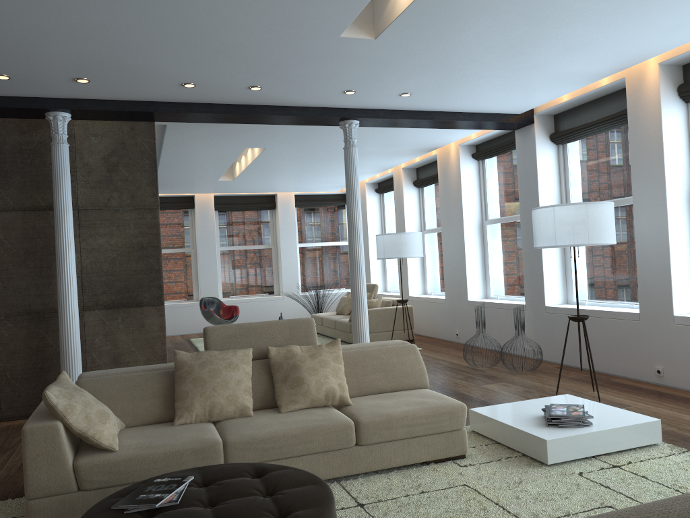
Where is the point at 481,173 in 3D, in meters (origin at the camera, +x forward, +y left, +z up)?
(8.99, -2.05, 1.28)

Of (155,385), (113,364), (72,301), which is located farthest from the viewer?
(113,364)

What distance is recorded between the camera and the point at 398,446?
369cm

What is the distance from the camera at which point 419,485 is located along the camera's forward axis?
3.43 m

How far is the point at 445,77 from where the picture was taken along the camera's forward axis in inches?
219

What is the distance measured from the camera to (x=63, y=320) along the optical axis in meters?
5.60

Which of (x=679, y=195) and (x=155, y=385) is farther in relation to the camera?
(x=679, y=195)

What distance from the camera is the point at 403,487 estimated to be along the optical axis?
3.43 metres

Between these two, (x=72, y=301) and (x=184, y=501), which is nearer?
(x=184, y=501)

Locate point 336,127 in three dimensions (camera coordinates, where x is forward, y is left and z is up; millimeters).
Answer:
(7316, 103, 1613)

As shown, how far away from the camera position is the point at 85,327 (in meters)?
5.94

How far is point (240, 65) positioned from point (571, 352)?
475 cm

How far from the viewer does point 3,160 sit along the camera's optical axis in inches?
226

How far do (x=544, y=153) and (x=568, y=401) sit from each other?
371 centimetres

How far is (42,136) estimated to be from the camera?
5857mm

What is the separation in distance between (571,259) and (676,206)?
179 centimetres

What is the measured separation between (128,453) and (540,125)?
6005mm

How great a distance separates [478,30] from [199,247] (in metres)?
9.58

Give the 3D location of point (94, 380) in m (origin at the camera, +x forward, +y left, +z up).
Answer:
(3.75, 1.57, -0.76)

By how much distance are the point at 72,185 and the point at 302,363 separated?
3.43 m

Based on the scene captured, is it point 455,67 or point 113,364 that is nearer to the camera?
point 455,67

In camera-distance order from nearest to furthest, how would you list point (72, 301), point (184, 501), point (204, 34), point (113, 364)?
point (184, 501) < point (204, 34) < point (72, 301) < point (113, 364)

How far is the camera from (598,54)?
5163 mm
